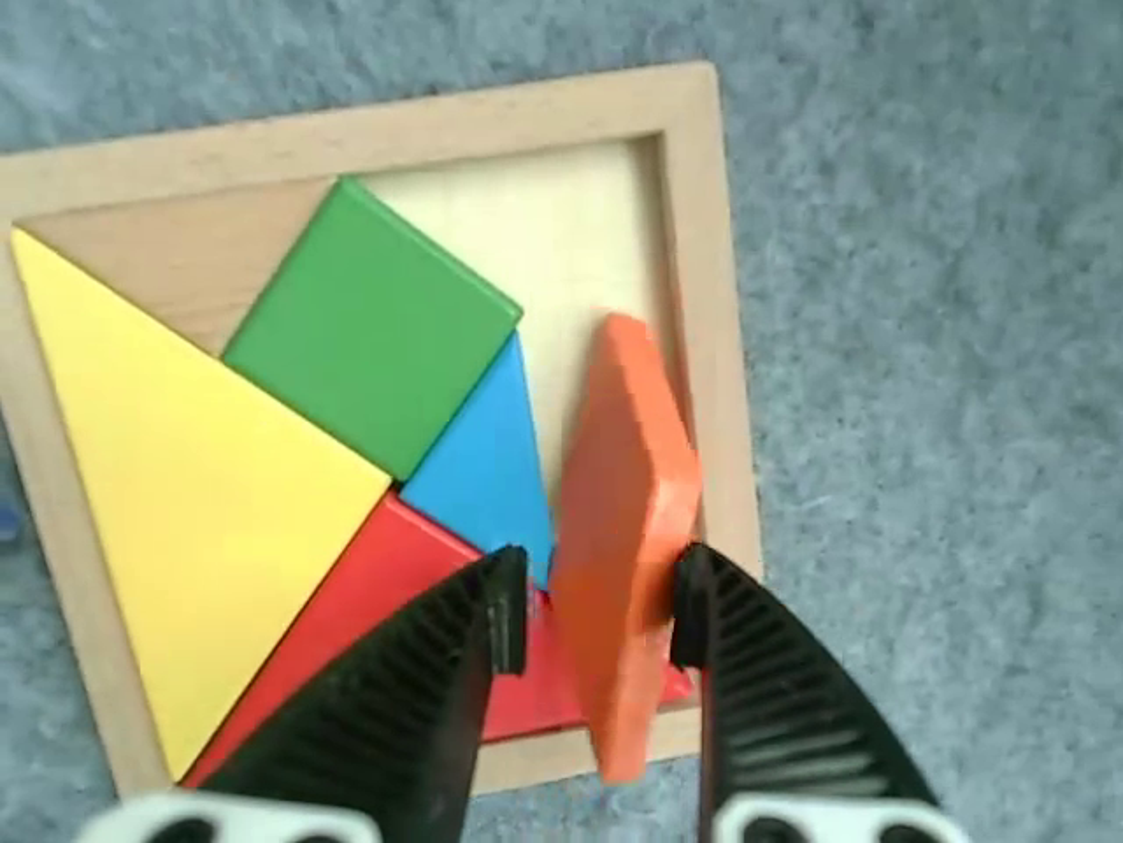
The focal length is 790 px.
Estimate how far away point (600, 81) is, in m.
0.124
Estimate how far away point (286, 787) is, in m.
0.077
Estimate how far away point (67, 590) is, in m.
0.132
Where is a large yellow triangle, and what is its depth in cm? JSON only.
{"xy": [228, 501], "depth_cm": 13.1}
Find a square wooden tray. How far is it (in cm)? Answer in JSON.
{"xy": [579, 188], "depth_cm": 13.1}
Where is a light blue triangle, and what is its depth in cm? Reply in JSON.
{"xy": [478, 483], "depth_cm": 13.4}
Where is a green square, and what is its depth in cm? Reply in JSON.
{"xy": [372, 332], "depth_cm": 12.7}
